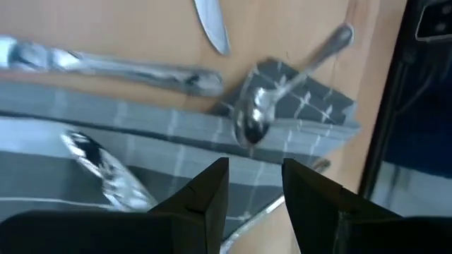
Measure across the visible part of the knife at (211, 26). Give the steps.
Actual size ≈ 1.6 cm
Edges: (204, 29), (223, 24)
Size in the image = √((223 - 204)² + (29 - 24)²) = 20 px
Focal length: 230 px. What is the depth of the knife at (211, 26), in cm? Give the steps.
Depth = focal length · actual size / size in the image = 230 · 1.6 / 20 = 18.4 cm
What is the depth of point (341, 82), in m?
0.240
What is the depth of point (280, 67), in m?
0.192
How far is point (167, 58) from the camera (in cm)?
16.5
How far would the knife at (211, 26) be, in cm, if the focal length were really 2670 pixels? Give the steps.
Depth = focal length · actual size / size in the image = 2670 · 1.6 / 20 = 213.6 cm
